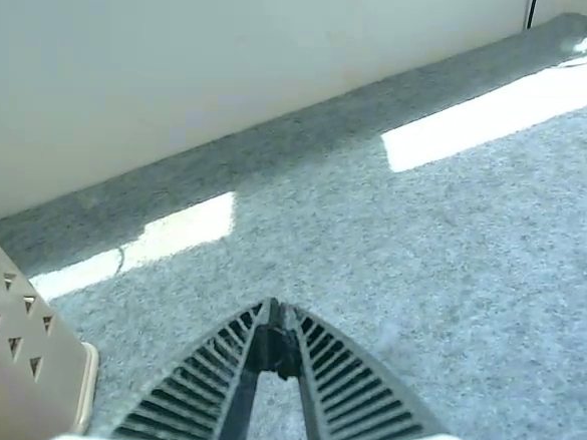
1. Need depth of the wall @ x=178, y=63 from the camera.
Approximately 41.5cm.
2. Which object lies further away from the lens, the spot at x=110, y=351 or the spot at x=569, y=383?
The spot at x=110, y=351.
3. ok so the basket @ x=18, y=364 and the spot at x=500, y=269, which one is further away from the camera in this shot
The spot at x=500, y=269.
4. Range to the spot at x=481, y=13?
Approximately 48.3cm.
